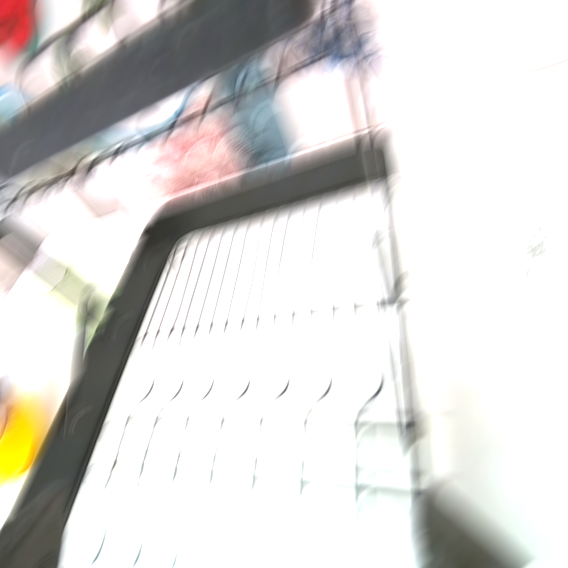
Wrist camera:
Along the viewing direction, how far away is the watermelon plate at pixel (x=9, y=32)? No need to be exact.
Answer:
5 inches
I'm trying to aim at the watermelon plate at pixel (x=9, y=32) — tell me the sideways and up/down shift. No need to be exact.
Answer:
left 3 inches / up 5 inches
